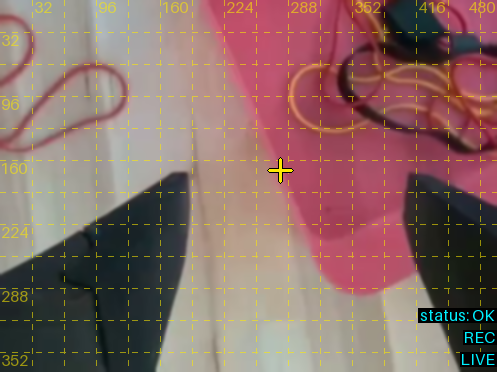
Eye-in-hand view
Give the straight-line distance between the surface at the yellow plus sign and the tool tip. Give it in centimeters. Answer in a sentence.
From the end effector fingertips to the surface at the yellow plus sign it is 15.4 centimetres.
